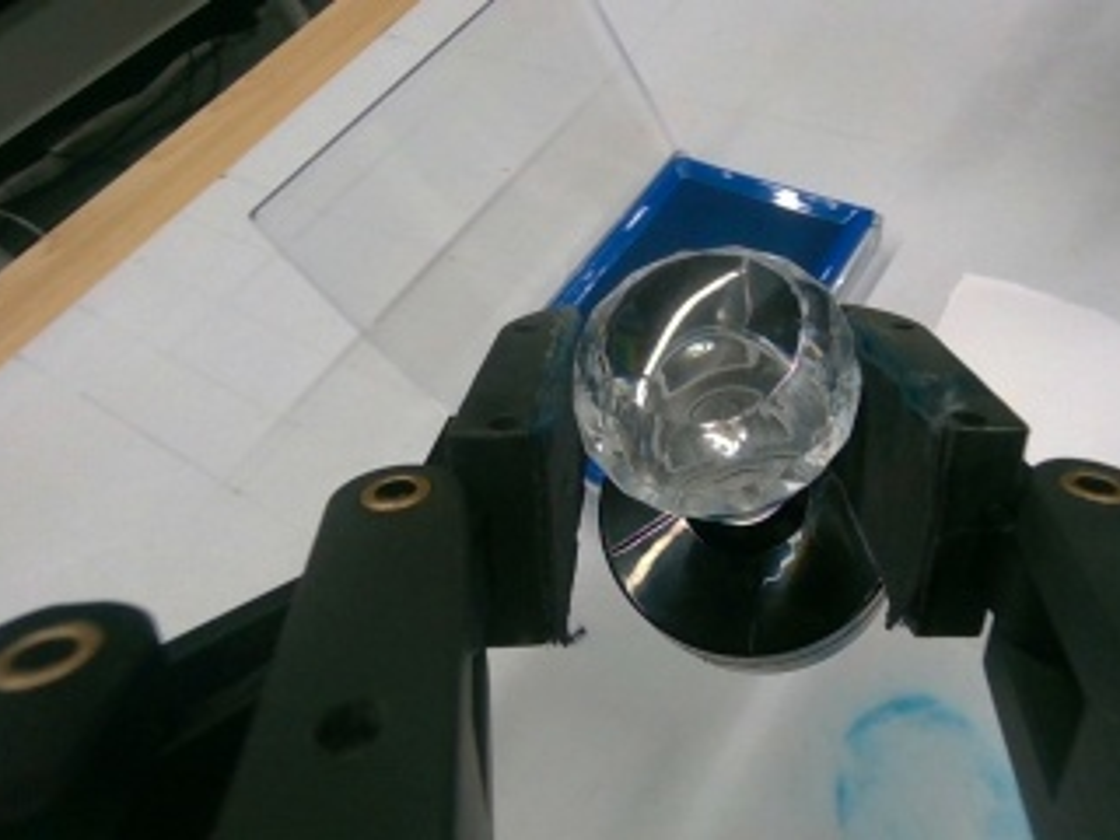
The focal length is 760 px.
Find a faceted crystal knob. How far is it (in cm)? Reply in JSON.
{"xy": [715, 365], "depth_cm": 9.5}
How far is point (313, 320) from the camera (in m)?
0.305
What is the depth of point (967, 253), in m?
0.268
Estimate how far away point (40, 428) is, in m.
0.298
